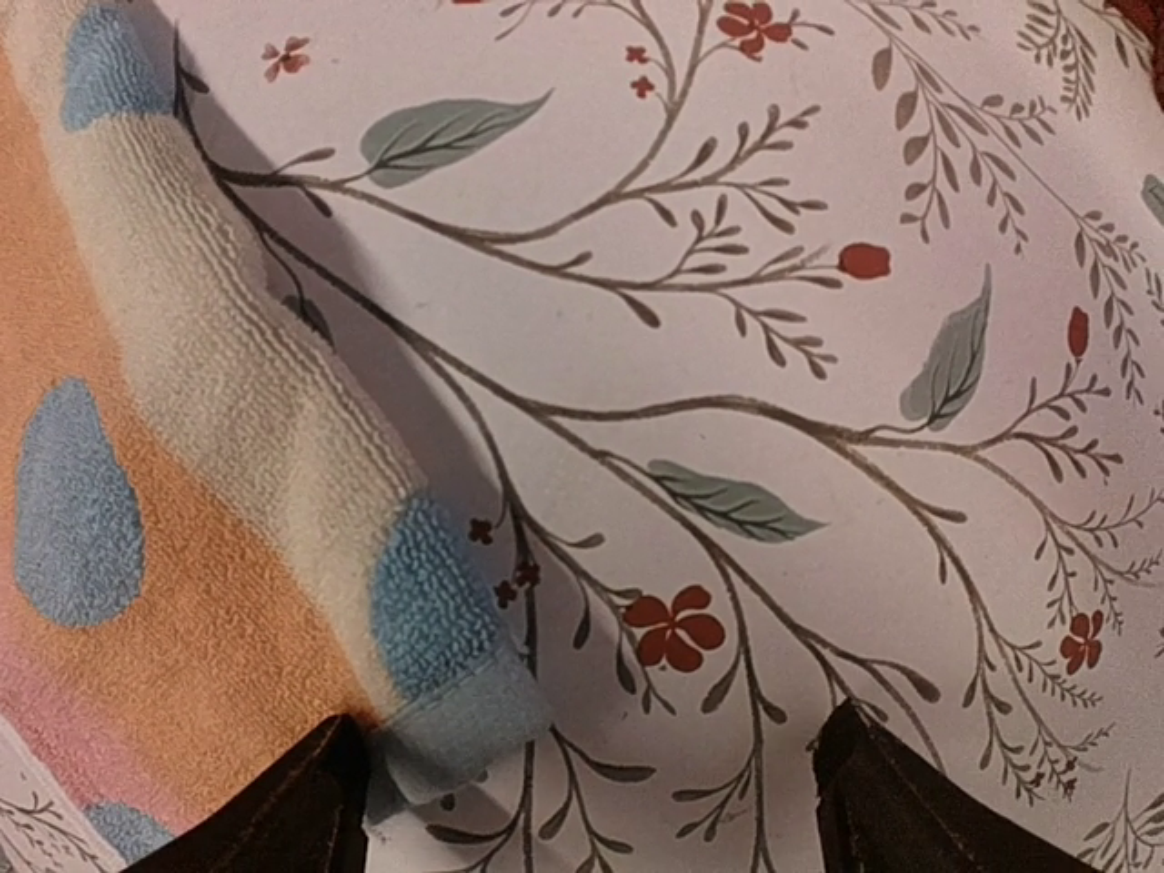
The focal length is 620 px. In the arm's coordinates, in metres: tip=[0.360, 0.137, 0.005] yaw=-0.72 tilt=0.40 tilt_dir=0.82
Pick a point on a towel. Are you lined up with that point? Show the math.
Towel: pixel (237, 568)
Spot straight below the gripper: (592, 740)
Gap right in the image ≈ -0.057 m
Gap up in the image ≈ 0.031 m
Image right, in the arm's axes = (cos(yaw), sin(yaw)) = (cos(-0.72), sin(-0.72)) = (0.752, -0.659)
Image up, in the arm's axes = (-sin(yaw), cos(yaw)) = (0.659, 0.752)
Move = gap right × image right + gap up × image up = -0.057 × (0.752, -0.659) + 0.031 × (0.659, 0.752) = (-0.022, 0.061) m
Goal = tip + move = (0.360, 0.137) + (-0.022, 0.061) = (0.338, 0.198) m
Length of the move = √((-0.022)² + 0.061²) = 0.065 m
Lined up (within 0.02 m)? 0.065 ≥ 0.02, so no
